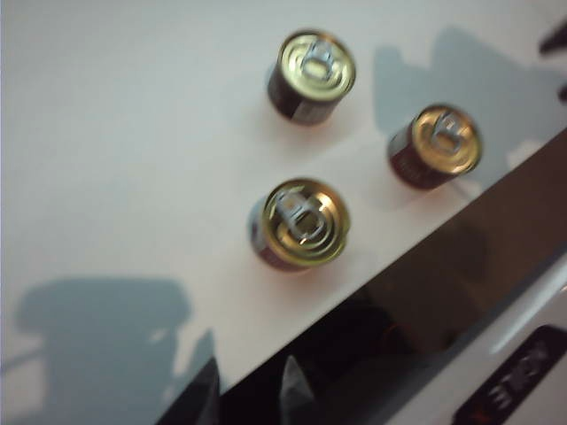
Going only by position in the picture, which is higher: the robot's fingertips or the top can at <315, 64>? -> The top can at <315, 64> is higher in the picture.
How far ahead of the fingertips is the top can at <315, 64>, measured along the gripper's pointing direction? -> 8.5 inches in the pointing direction.
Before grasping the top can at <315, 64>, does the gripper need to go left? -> No.
